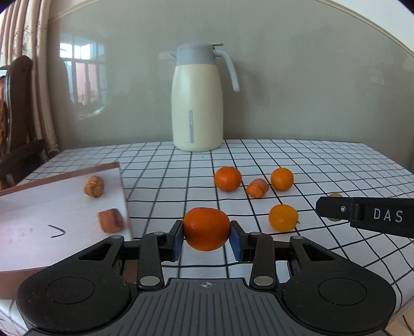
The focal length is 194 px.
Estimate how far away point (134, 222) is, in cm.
23.8
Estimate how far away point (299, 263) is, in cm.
7.0
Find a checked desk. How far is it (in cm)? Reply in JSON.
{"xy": [323, 165], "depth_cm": 39.3}
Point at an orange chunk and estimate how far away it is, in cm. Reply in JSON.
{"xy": [257, 188], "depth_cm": 27.3}
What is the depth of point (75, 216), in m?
0.238
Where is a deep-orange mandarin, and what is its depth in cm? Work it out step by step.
Position in the image: (206, 228)
Edge pixels: (206, 207), (206, 251)
Span in pixels = 251 − 207 = 44 px
Actual span ≈ 3.2 cm
Distance from the camera = focal length × actual span / span in pixels = 194 × 3.2 / 44 = 14.1 cm
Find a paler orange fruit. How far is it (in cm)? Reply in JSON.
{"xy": [283, 218], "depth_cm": 20.7}
